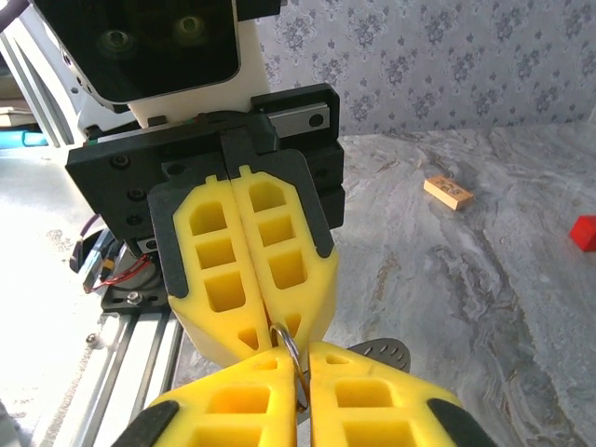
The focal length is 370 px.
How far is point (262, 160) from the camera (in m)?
0.123
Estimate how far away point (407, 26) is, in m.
0.583
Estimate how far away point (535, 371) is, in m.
0.295
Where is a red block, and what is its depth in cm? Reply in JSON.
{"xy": [582, 233], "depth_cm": 39.8}
